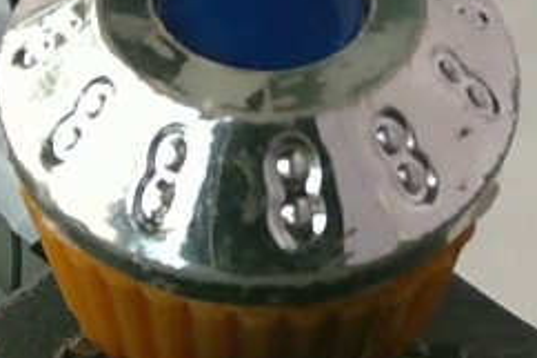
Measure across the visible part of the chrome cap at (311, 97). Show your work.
True size ≈ 4.6 cm
Edge pixels: (1, 97), (518, 97)
Size in pixels = 518 − 1 = 517 px
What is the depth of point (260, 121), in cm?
6.7
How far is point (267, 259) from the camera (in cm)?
6.5
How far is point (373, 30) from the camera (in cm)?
7.6
